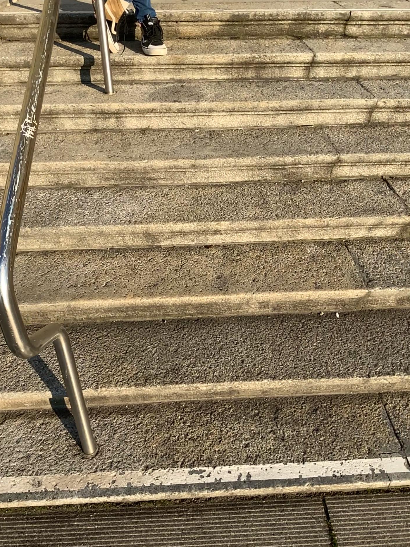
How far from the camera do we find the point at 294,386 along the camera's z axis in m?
1.63

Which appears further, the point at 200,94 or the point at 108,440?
the point at 200,94

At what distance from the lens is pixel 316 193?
82.6 inches

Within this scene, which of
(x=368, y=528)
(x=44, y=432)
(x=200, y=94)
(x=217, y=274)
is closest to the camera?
(x=368, y=528)

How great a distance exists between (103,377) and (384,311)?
114cm

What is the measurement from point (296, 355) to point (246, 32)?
1.88m

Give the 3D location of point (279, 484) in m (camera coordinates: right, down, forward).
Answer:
(0.23, 0.67, 1.48)

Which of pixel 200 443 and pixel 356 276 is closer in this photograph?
pixel 200 443

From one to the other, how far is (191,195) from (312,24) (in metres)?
1.36

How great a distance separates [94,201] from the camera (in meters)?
2.02

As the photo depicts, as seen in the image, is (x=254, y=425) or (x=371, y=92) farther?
(x=371, y=92)

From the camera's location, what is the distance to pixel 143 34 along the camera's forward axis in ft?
7.83

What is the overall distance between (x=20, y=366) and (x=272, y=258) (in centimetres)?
105

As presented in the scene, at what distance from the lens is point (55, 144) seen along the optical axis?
2.15 meters

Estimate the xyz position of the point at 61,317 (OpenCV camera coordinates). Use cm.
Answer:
(-54, 17, 175)

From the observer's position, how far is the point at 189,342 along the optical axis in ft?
5.73

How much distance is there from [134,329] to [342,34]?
203cm

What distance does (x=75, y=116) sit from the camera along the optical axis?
226 centimetres

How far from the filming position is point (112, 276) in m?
1.84

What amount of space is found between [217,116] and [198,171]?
33 cm

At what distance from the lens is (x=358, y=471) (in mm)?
1472

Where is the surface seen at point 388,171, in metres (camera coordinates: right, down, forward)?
(0.86, -0.48, 2.16)

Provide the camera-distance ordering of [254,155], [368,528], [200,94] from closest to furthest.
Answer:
[368,528], [254,155], [200,94]
